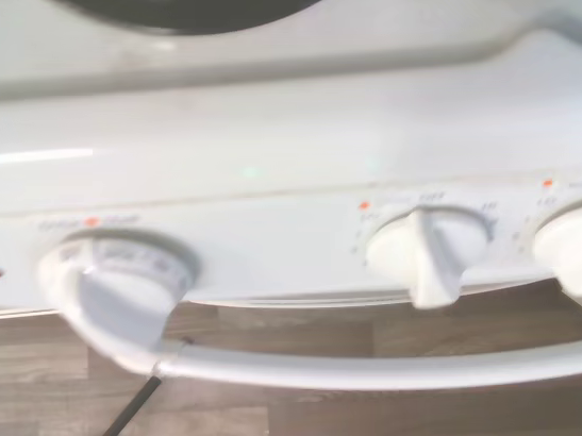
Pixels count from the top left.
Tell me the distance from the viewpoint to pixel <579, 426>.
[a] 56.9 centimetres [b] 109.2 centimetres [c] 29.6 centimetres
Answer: [b]
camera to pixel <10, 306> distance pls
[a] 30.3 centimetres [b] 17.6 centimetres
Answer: [a]
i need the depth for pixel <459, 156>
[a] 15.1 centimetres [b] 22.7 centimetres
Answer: [b]
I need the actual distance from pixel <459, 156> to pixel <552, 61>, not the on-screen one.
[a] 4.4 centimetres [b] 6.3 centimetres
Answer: [a]
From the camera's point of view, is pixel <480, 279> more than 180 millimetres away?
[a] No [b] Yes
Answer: [b]
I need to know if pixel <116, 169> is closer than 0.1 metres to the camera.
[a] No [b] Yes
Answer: [a]
